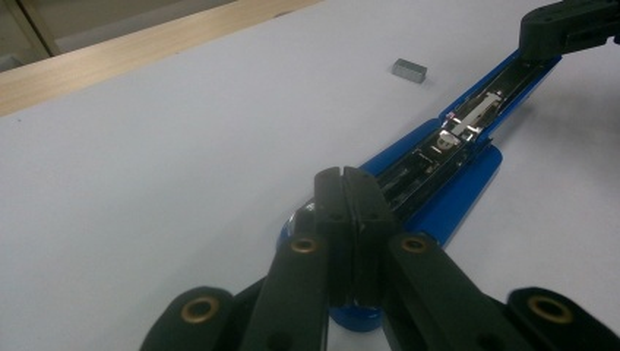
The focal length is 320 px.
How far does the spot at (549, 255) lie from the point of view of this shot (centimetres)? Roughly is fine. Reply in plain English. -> The z-distance from the camera to the spot at (549, 255) is 15 centimeters.
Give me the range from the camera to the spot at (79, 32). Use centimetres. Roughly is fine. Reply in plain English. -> The distance from the camera to the spot at (79, 32) comes out to 112 centimeters.
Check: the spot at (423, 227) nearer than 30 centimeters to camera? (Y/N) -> Y.
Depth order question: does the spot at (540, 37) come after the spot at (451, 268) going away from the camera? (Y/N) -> Y.
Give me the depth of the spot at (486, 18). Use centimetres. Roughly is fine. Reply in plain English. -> The spot at (486, 18) is at a depth of 33 centimeters.
